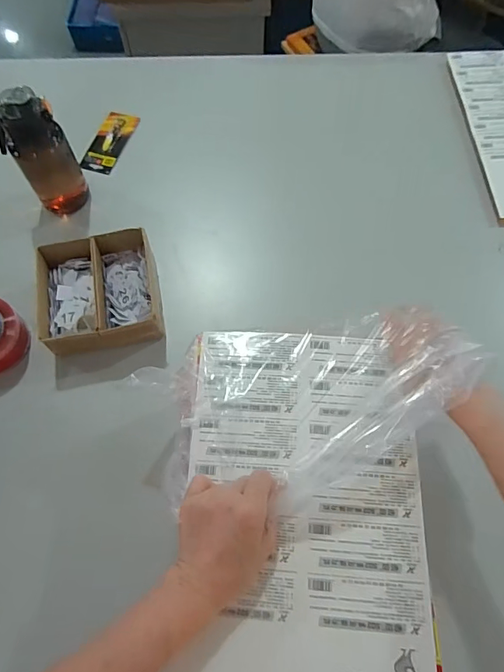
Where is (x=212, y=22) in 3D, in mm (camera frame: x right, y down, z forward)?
(-124, -951, 1367)

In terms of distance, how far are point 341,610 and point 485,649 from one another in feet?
0.901

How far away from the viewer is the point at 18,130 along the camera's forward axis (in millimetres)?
644

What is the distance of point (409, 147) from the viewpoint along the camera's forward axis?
0.878 m

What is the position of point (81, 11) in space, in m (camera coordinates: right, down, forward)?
(-0.776, -1.457, 1.992)

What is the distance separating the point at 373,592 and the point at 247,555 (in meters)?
0.126

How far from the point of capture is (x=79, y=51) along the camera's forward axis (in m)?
2.022

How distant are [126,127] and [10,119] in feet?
0.899

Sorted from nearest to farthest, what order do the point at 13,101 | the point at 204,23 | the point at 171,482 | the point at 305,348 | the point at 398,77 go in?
the point at 171,482 < the point at 305,348 < the point at 13,101 < the point at 398,77 < the point at 204,23

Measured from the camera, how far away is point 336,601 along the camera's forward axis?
1.252 ft

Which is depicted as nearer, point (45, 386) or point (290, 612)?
point (290, 612)

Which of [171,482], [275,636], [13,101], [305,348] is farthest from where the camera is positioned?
[13,101]

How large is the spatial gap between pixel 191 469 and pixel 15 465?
0.393 m

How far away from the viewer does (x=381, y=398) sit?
0.444m

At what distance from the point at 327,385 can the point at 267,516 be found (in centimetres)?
15.7

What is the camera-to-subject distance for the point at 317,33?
1.200 meters

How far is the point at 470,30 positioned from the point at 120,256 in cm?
119.3

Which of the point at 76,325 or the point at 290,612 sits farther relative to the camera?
the point at 76,325

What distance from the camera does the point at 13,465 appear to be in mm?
658

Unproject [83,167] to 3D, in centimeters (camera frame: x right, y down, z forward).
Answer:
(-32.0, -31.5, 81.3)

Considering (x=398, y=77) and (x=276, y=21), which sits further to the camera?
(x=276, y=21)

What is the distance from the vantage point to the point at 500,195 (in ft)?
2.565

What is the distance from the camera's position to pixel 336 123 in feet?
3.088
